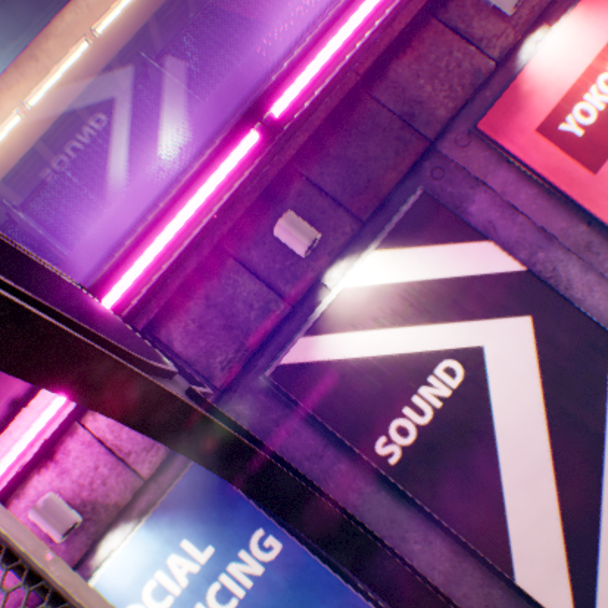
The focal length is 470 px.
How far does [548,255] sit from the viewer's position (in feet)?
17.6

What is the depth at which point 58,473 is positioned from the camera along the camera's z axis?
15.3 feet

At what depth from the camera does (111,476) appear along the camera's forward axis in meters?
4.67

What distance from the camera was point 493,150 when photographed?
5499 mm

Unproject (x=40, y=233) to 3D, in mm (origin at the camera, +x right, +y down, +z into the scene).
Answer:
(-3191, -824, 5690)

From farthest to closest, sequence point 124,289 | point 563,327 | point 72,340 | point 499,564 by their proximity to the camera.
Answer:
point 563,327 → point 499,564 → point 124,289 → point 72,340

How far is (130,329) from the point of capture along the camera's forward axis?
3.93 m

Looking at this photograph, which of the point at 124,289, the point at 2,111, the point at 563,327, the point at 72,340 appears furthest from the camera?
the point at 2,111

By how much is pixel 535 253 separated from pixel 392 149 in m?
1.94

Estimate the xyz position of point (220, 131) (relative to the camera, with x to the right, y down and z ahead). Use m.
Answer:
(-0.97, -1.92, 5.59)

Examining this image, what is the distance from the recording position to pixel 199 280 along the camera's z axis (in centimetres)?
515

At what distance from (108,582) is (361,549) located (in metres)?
2.79

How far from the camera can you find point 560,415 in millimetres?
4824

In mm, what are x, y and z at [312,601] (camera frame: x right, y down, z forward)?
(83, 2955, 4364)

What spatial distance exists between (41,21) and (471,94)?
34.1ft

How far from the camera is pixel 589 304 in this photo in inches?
206

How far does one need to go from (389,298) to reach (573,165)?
248 centimetres

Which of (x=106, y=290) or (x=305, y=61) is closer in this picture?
(x=106, y=290)

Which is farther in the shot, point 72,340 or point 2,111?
point 2,111

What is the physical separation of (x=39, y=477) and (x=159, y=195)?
10.9 feet

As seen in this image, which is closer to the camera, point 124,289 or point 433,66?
point 124,289

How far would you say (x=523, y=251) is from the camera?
5.35 m

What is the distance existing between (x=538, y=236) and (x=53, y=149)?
15.8m
